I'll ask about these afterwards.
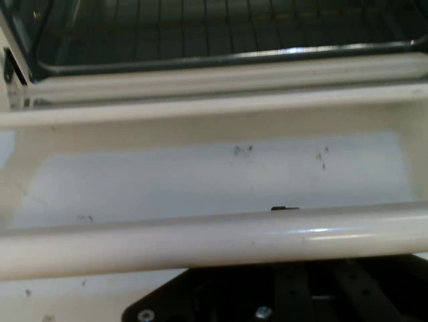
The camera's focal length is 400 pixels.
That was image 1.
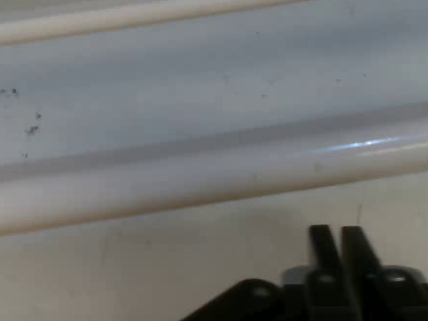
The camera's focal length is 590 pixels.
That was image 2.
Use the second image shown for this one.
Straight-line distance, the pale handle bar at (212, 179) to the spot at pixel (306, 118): 17 cm.
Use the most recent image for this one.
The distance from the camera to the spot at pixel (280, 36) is 35 cm.
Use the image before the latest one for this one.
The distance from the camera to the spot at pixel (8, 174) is 39 cm.
